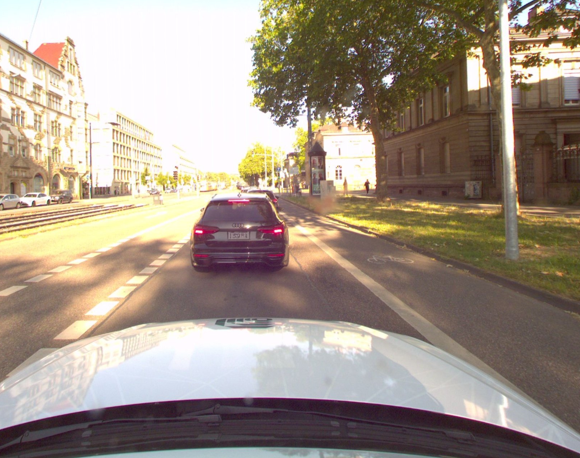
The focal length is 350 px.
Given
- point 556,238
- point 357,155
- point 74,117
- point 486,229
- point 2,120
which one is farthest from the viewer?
point 357,155

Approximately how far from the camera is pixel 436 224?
37.4ft

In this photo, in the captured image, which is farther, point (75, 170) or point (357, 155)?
point (357, 155)

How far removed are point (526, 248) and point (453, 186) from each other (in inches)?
738

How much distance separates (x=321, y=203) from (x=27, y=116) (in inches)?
1478

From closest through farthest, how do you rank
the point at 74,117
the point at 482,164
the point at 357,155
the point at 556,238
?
the point at 556,238, the point at 482,164, the point at 74,117, the point at 357,155

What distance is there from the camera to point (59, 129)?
145 feet

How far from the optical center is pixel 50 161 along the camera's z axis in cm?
4215

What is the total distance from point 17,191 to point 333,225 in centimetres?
3972

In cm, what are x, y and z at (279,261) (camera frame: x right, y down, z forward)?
(-23, 53, 613)

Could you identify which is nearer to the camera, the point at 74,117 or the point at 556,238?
the point at 556,238

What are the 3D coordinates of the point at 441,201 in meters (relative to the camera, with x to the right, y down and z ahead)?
(8.62, -1.71, 21.94)

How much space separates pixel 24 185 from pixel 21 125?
280 inches

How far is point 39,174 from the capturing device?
131 feet

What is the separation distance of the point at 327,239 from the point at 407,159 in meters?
23.6

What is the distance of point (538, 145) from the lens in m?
18.1

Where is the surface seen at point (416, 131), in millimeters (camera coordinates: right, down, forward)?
(9947, -7859, 29325)

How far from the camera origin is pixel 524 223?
35.7 feet

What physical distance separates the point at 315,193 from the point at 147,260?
2516 cm

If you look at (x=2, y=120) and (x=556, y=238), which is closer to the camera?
(x=556, y=238)

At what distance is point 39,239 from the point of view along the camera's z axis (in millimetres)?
9576

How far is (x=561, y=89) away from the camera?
23246mm

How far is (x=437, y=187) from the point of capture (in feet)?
88.5
